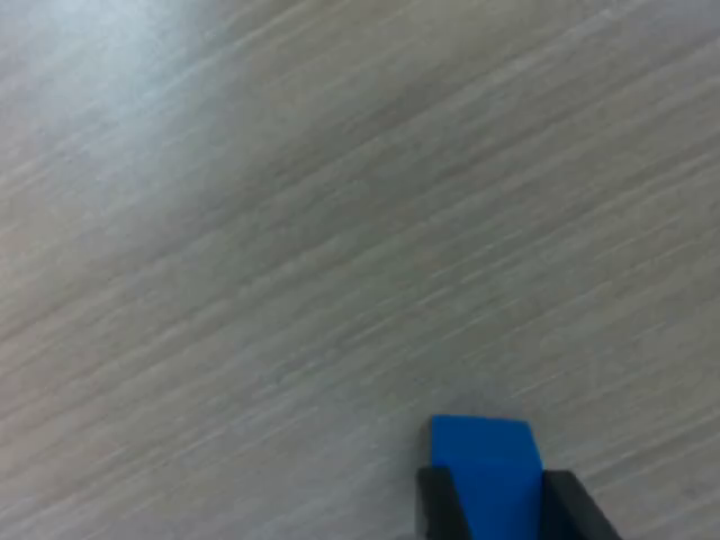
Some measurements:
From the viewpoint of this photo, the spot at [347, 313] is 0.180 m away.
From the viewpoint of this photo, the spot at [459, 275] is 0.177 m away.
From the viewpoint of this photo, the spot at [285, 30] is 0.168 m away.
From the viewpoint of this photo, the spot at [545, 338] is 0.179 m away.
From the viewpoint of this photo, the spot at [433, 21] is 0.166 m away.
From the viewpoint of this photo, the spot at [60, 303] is 0.183 m away.
